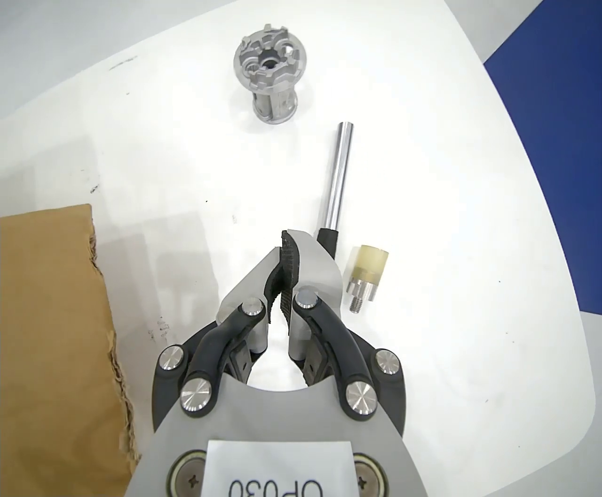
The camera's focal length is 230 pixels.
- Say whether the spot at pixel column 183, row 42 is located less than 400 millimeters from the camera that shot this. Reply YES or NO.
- YES
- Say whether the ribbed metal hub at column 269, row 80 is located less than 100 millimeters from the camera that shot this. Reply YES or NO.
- NO
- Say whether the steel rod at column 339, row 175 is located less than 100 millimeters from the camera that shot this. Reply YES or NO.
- NO
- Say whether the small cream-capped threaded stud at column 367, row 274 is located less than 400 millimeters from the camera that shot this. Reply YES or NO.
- YES
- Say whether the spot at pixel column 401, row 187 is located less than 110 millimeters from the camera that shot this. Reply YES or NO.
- NO
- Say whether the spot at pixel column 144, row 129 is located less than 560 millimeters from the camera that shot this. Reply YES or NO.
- YES
